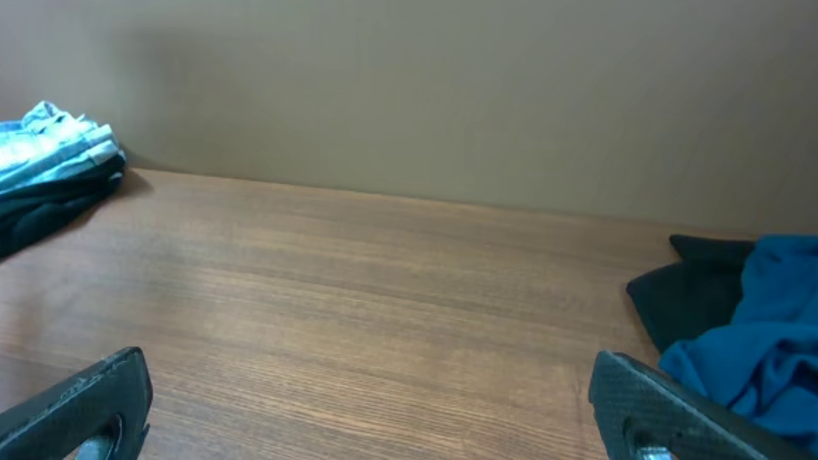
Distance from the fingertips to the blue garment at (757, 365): 29.6 centimetres.
